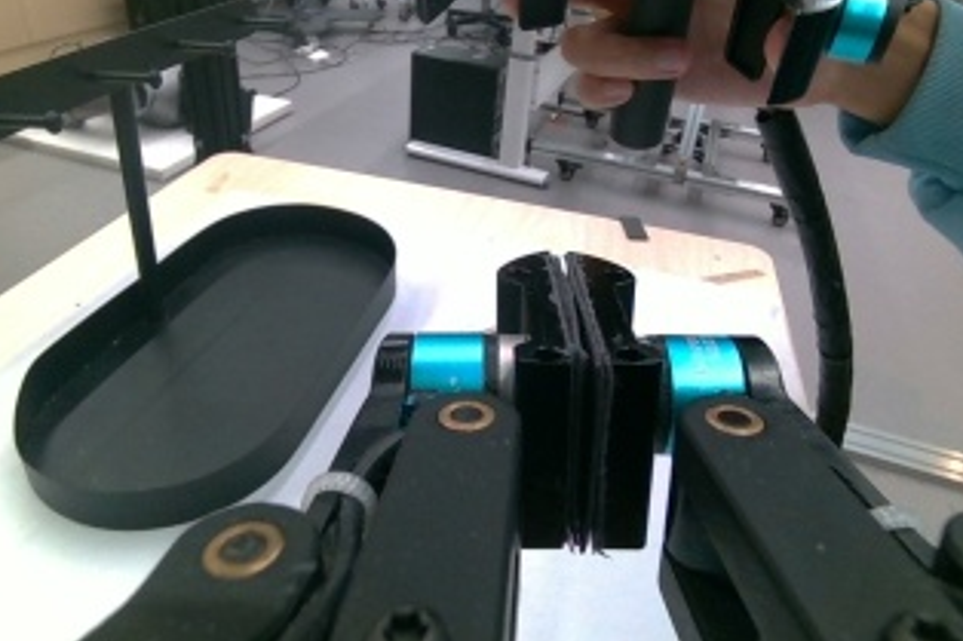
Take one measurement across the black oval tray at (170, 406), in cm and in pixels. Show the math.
Actual size ~ 28.5 cm
Edge pixels: (44, 498), (387, 240)
Size in pixels = sqrt((387 - 44)**2 + (498 - 240)**2) = 429 px
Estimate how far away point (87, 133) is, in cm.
224.4
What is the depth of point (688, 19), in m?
0.238
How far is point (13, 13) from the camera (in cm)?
245.6
